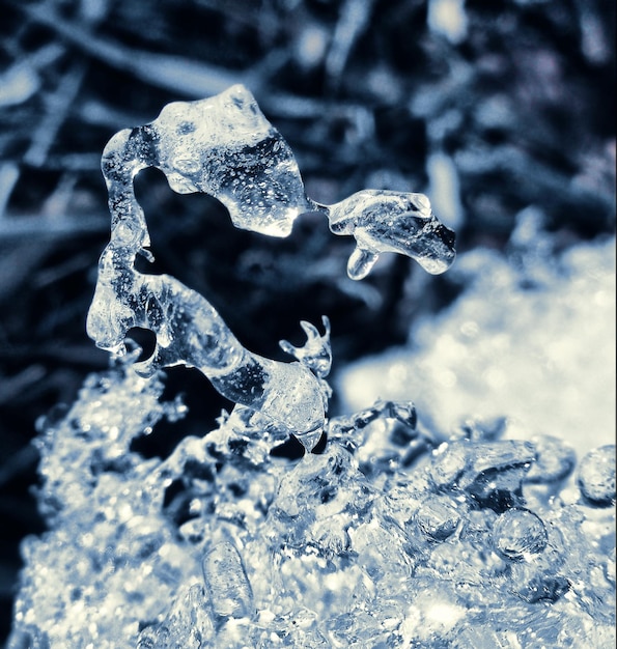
is the natural ice sculpture at pixel <252, 203> over 0.031 meters wide
(Y/N)
=> Y.
At what distance from the camera does the natural ice sculpture at pixel <252, 203> appear?
=> ~0.149 meters.
